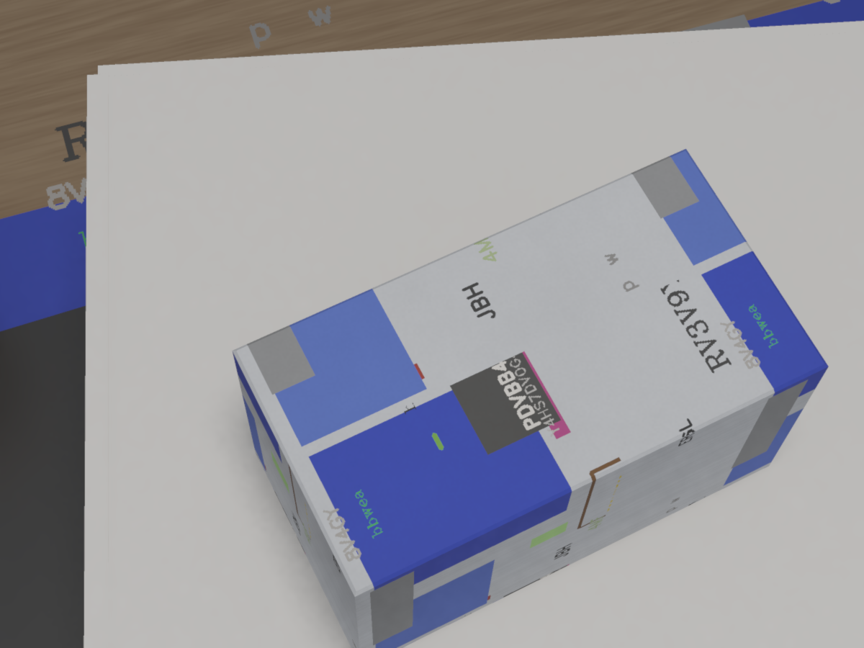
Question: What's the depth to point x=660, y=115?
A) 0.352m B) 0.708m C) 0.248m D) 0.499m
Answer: D) 0.499m

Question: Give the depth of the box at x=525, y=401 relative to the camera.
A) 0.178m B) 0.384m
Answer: B) 0.384m

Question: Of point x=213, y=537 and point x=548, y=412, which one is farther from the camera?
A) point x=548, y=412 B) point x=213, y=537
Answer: B) point x=213, y=537

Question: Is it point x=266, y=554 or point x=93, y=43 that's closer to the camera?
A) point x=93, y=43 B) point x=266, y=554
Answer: B) point x=266, y=554

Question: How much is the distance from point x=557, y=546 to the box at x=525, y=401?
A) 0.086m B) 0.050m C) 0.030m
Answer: B) 0.050m

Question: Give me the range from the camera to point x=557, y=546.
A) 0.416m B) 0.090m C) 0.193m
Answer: A) 0.416m

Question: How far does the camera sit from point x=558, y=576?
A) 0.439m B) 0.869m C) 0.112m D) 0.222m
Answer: A) 0.439m

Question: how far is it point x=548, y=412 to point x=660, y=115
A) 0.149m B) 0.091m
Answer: A) 0.149m

